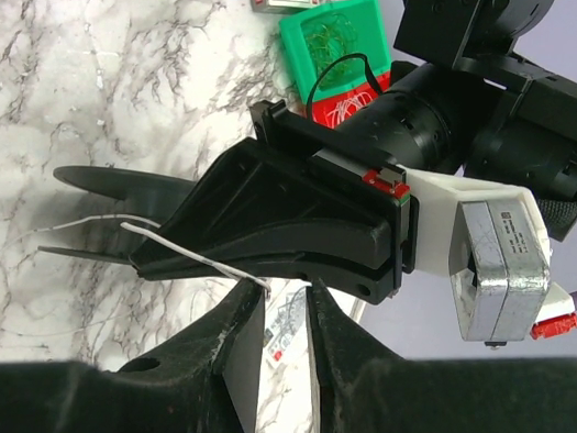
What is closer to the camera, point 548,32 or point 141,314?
point 141,314

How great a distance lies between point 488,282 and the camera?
142 millimetres

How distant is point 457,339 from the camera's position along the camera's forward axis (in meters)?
0.691

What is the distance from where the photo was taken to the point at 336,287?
0.210 m

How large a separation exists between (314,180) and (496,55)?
4.93 inches

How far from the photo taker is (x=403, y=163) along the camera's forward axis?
20.7cm

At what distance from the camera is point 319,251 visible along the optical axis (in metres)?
0.192

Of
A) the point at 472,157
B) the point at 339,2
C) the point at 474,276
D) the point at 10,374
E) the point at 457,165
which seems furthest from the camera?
the point at 339,2

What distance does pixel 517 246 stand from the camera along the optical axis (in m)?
0.148

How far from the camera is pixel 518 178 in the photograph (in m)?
0.208

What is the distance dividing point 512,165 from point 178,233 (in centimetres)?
16.8

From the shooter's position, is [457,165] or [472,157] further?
[457,165]

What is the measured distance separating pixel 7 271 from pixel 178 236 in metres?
0.286

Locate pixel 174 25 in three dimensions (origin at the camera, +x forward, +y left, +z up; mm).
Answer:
(525, 136, 228)

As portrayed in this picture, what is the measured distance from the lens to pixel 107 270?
46.9cm

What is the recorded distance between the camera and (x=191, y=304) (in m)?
0.545

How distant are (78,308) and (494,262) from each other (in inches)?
16.76

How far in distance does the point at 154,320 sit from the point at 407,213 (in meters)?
0.409

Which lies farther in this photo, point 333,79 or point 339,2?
point 333,79

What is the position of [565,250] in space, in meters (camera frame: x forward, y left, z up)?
(0.659, -0.437, -0.053)

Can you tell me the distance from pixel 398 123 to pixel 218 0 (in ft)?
1.473

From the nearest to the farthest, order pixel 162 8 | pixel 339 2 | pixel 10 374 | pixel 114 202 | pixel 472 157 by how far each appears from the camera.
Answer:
1. pixel 10 374
2. pixel 472 157
3. pixel 114 202
4. pixel 162 8
5. pixel 339 2

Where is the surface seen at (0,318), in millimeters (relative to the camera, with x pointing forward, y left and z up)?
(399, 266, -94)
